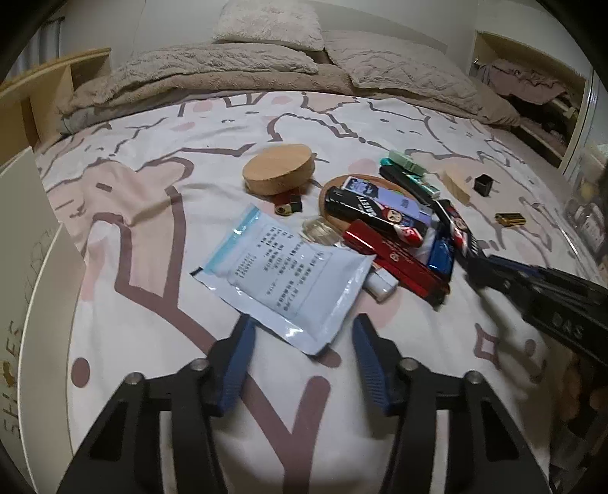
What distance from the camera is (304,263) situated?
134mm

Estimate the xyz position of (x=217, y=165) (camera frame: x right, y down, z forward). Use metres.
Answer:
(-0.093, -0.105, 0.232)

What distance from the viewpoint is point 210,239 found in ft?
0.525

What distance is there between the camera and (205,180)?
213mm

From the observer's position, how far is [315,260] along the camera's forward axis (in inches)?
5.30

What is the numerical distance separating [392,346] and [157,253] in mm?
162

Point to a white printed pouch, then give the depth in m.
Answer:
[281, 274], 0.135 m

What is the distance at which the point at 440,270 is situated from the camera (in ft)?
0.464

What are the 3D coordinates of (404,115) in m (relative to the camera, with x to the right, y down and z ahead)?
(0.244, -0.344, 0.436)

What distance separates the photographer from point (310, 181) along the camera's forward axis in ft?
0.694

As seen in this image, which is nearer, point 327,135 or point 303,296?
point 303,296

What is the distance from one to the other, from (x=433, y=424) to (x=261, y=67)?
733 mm

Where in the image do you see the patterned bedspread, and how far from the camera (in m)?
[143, 212], 0.173 m

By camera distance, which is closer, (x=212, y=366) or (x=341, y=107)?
(x=212, y=366)

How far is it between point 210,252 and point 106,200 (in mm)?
154

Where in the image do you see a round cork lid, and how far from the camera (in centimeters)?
(280, 170), 18.3 centimeters

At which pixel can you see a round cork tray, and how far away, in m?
[324,203], 0.169 m

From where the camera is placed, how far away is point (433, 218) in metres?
0.191

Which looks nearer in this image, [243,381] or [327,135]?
[243,381]

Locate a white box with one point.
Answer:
(22, 243)

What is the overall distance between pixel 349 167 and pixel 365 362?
0.204m

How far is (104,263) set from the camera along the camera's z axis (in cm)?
13.4
